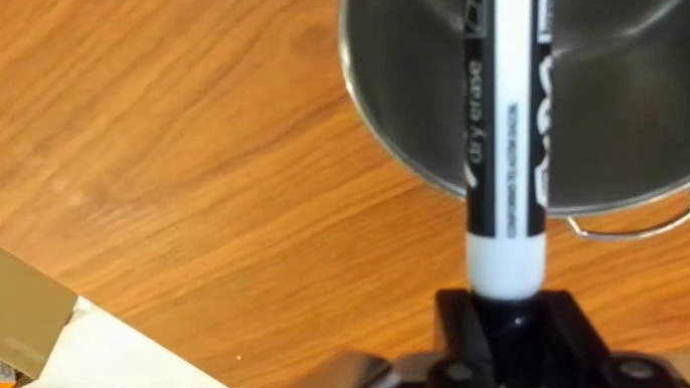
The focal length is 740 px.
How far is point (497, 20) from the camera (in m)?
0.139
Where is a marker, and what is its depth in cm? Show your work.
Location: (509, 74)
Opposite edges: (465, 98), (550, 98)
Apparent size = 550 - 465 = 85 px
Actual size ≈ 1.7 cm
Distance from the camera = focal length × actual size / apparent size = 740 × 1.7 / 85 = 14.8 cm
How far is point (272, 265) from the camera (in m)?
0.345
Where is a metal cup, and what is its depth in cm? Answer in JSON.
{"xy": [649, 115], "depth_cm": 19.7}
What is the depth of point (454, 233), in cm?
30.9
